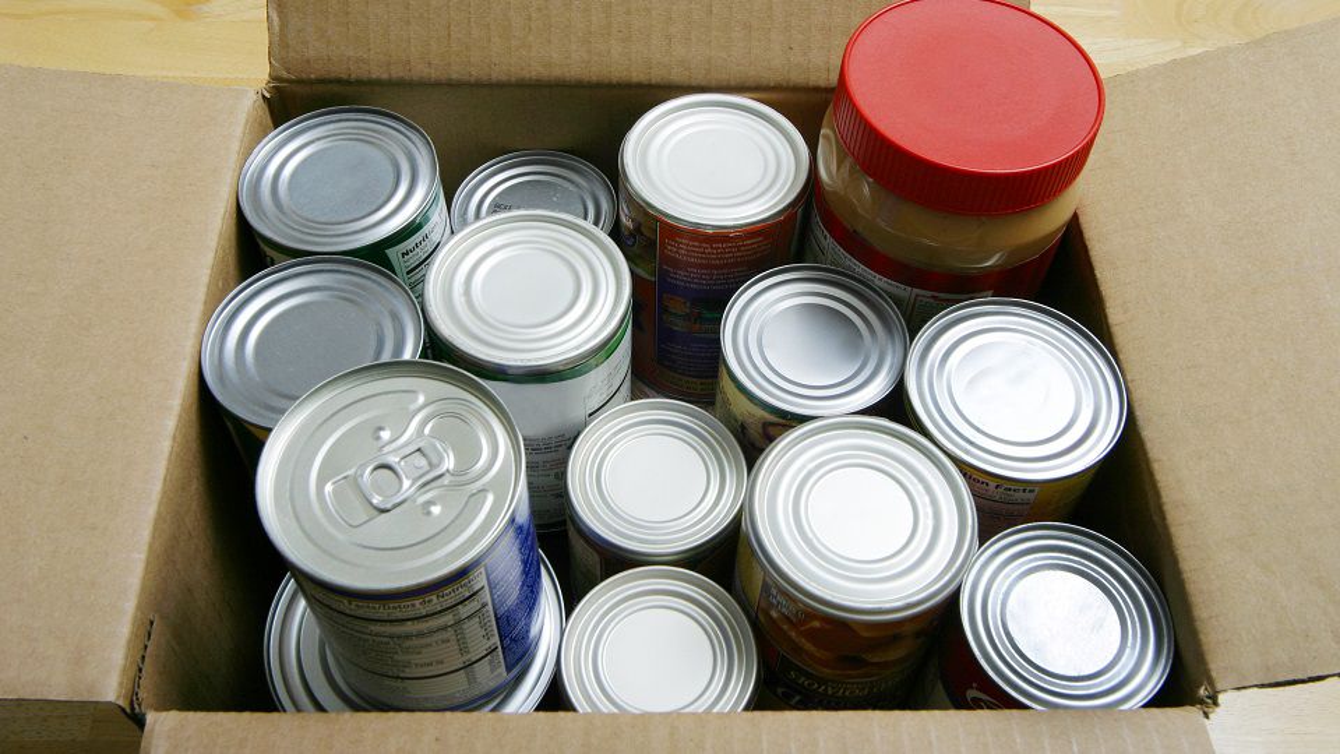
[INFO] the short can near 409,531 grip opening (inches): 3
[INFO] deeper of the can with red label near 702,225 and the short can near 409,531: can with red label
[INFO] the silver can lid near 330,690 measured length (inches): 4
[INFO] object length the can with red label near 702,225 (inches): 4
